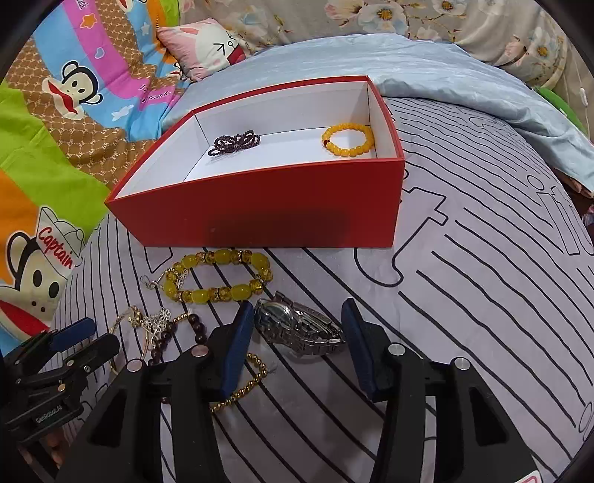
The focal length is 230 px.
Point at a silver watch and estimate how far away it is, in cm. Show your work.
Pixel: (283, 321)
Edges: (288, 347), (309, 307)
Size in the image = √((309 - 288)² + (347 - 307)²) = 45 px
True size ≈ 2.4 cm
Depth = focal length × true size / size in the image = 230 × 2.4 / 45 = 12.3 cm
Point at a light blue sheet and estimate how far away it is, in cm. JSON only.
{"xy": [405, 67], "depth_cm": 32.2}
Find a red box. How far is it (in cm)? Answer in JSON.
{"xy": [279, 191], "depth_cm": 11.5}
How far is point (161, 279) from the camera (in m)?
0.169
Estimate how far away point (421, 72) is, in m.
0.293
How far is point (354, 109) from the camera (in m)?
0.224
